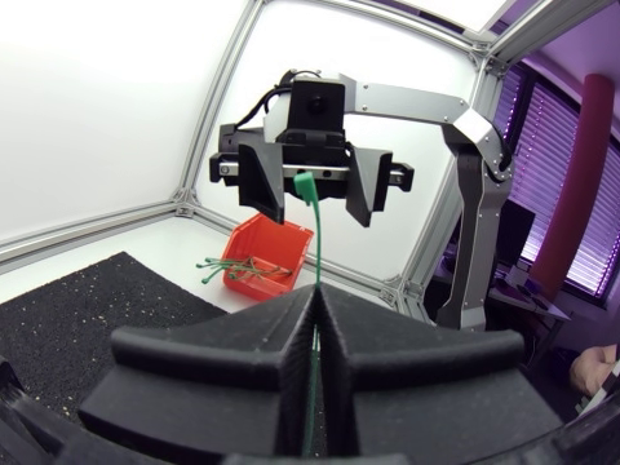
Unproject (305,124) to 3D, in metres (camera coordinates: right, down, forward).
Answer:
(-0.004, -0.087, 0.227)

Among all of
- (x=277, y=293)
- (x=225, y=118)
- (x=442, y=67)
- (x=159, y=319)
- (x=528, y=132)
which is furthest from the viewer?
(x=528, y=132)

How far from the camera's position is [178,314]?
0.417 metres

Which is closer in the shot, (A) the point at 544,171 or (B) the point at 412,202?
(B) the point at 412,202

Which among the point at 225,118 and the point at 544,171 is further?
the point at 544,171

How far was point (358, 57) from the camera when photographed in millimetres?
700

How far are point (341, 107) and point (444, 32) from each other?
0.695 metres

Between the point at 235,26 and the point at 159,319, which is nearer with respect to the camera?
the point at 159,319

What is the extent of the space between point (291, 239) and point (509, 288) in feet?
4.940

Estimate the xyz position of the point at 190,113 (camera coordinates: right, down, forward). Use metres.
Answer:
(-0.339, -0.330, 0.725)

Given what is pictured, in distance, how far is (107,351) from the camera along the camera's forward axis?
0.280 metres

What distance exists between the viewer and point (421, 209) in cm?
76.8

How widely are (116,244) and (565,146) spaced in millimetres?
3353

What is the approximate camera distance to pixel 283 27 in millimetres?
710

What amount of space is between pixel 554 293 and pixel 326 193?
2429mm

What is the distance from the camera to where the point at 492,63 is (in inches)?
23.21

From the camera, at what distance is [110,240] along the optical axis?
0.533m

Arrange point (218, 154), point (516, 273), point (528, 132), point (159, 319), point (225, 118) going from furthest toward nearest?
point (528, 132) → point (516, 273) → point (225, 118) → point (159, 319) → point (218, 154)

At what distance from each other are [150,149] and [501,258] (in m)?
2.022

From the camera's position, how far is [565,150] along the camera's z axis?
1974 mm

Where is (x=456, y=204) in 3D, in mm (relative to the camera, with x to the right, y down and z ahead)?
(391, -69, 712)

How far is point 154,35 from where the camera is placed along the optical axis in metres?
0.446

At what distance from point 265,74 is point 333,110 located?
657 millimetres
